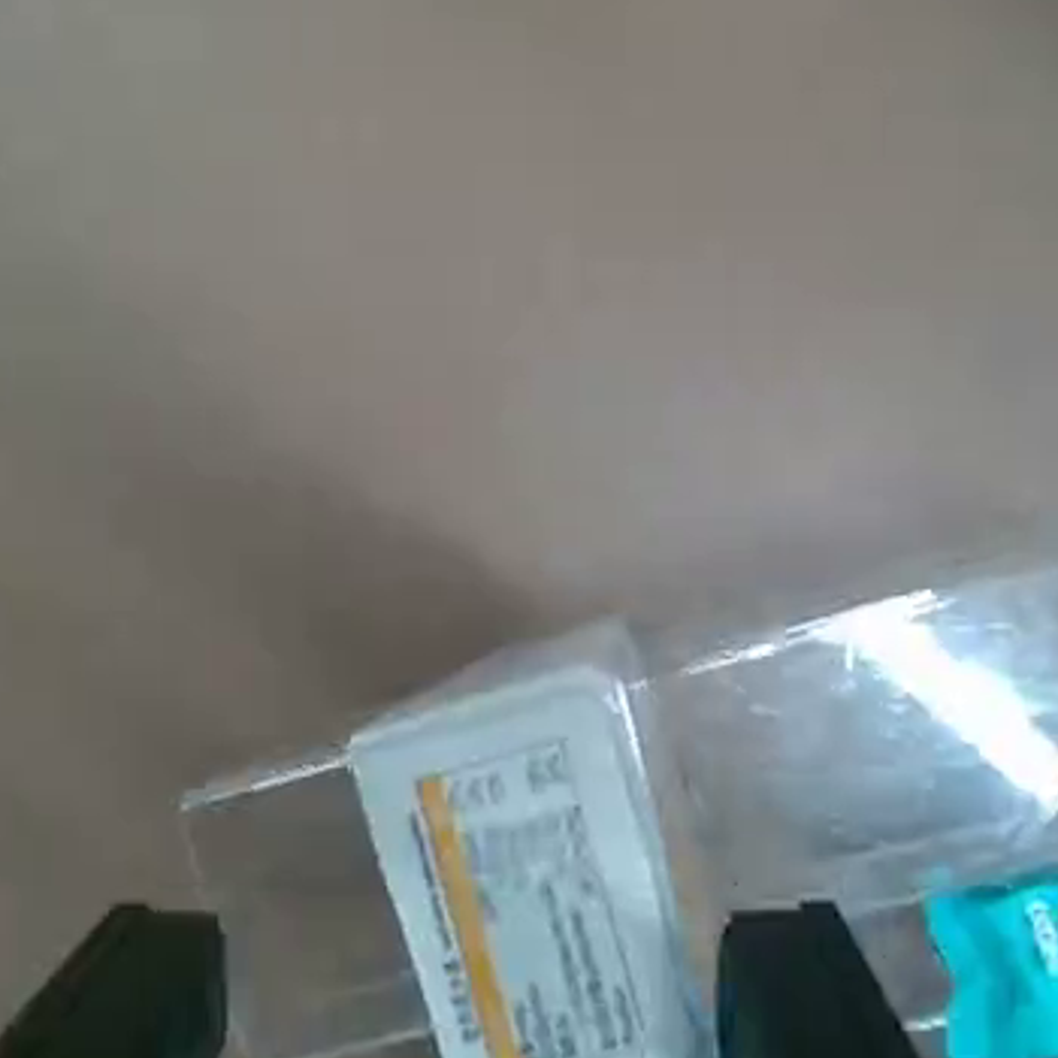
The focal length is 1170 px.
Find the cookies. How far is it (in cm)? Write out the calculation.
Pixel: (539, 941)
Edge pixels: (431, 1020), (684, 961)
Apparent size = √((684 - 431)² + (1020 - 961)²) = 260 px
Actual size ≈ 3.3 cm
Distance from the camera = focal length · actual size / apparent size = 1170 · 3.3 / 260 = 14.8 cm
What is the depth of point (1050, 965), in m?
0.319
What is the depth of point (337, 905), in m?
0.327
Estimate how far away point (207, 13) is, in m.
0.461
